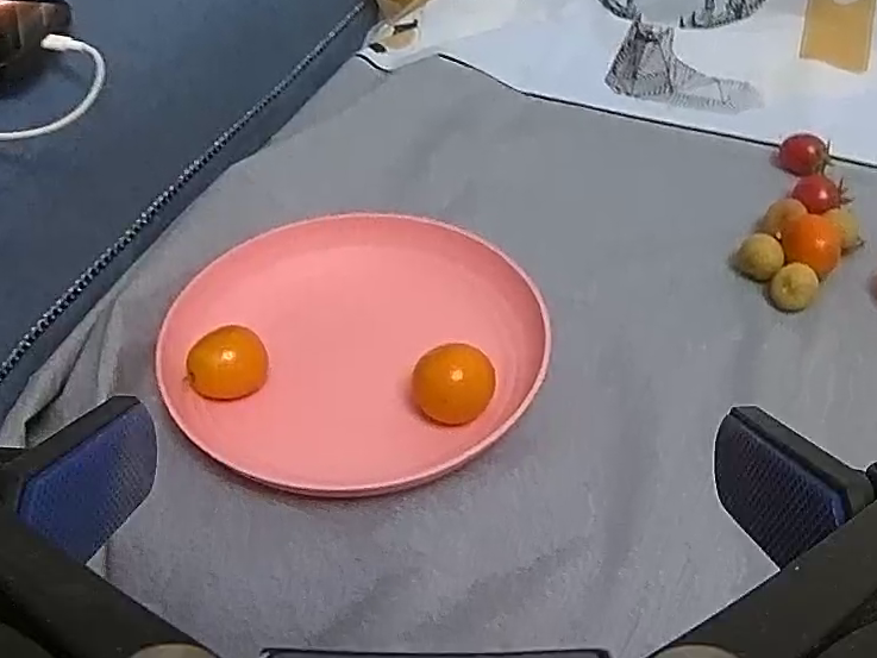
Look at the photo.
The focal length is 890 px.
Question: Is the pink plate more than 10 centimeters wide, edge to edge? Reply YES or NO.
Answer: YES.

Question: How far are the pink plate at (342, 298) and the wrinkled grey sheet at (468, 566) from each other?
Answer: 18.0 centimeters.

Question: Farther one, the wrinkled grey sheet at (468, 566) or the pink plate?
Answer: The pink plate.

